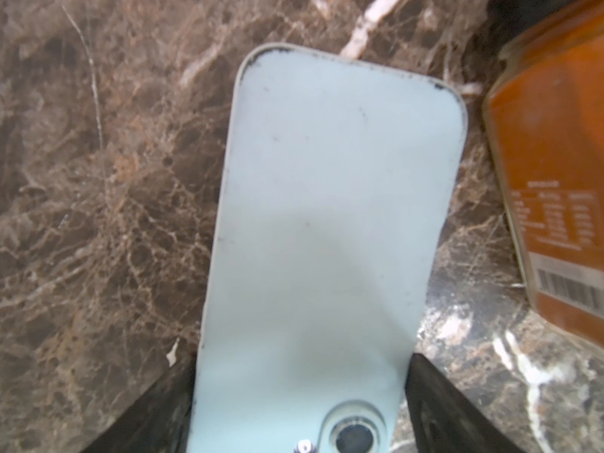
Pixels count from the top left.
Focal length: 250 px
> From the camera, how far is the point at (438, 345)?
10.1 cm
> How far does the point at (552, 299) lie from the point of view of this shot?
8.5 cm
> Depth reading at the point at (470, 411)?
6.5 cm
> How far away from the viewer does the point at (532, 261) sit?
8.7 cm
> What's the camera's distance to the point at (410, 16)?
8.4 cm
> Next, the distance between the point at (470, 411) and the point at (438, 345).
3.8 cm
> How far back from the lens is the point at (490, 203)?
9.4 cm
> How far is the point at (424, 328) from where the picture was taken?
9.9 cm
